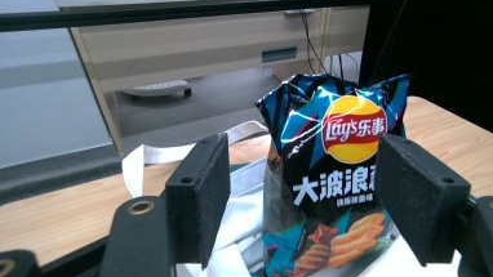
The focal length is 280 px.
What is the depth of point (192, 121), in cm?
166.0
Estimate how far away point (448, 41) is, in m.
1.363
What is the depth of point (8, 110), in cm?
108.1
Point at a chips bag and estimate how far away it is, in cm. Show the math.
Position in the image: (327, 224)
Opposite edges: (331, 267), (332, 77)
Size in the image = sqrt((332 - 331)^2 + (267 - 77)^2) = 190 px
Actual size: about 17.0 cm
Depth = focal length * actual size / size in the image = 280 * 17.0 / 190 = 25.1 cm
